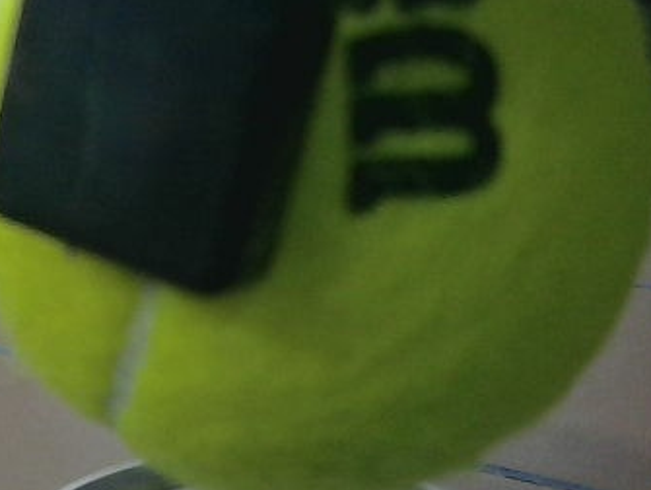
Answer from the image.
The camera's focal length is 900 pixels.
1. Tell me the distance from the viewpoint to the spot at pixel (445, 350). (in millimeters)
84 mm
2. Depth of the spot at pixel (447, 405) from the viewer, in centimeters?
8.7 cm
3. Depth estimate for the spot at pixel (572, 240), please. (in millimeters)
83 mm
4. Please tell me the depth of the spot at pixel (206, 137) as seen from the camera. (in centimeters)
7.1 cm
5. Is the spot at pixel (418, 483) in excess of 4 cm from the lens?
yes
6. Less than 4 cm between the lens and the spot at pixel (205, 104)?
no
